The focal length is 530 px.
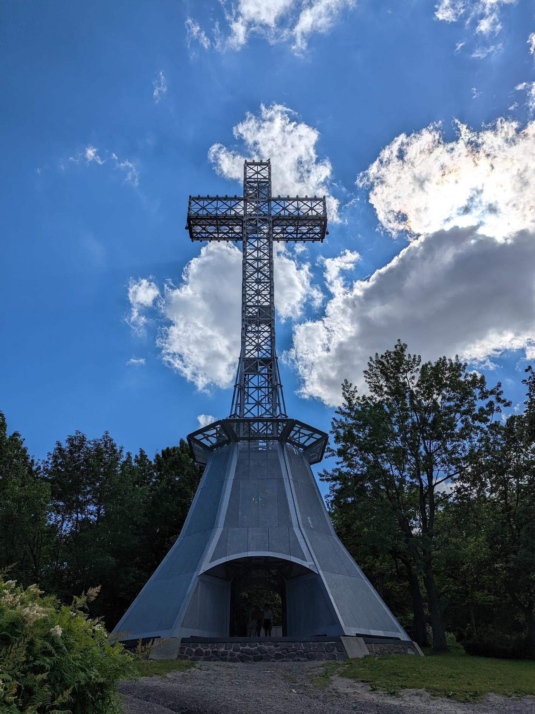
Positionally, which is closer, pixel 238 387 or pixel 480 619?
pixel 238 387

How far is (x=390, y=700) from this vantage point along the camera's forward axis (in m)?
9.46

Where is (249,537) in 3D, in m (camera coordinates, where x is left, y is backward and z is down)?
(0.62, -18.78, 6.37)

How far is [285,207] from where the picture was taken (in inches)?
1160

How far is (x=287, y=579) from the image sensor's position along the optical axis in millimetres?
19922

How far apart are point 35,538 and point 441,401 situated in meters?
20.5

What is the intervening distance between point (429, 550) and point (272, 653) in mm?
8870

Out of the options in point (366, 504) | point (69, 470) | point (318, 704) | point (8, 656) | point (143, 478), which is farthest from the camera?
point (143, 478)

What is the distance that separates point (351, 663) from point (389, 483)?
34.5 ft

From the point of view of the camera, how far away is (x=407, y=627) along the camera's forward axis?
36781mm

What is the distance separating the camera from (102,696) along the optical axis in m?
4.44

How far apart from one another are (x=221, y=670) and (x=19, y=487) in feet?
50.5

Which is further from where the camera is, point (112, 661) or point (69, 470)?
point (69, 470)

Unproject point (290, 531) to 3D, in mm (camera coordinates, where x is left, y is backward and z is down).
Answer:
(-829, -18984, 6236)

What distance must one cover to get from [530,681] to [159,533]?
910 inches

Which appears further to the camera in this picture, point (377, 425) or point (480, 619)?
point (480, 619)

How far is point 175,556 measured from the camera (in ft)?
63.5

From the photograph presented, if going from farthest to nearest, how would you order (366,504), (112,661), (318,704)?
1. (366,504)
2. (318,704)
3. (112,661)

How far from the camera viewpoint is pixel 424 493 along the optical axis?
23375 mm

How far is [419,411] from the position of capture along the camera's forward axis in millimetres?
23422

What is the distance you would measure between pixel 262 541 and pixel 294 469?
4336mm

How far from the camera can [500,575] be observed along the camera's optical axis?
2095 centimetres

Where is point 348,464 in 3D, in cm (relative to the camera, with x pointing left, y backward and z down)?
(-365, -2398, 486)
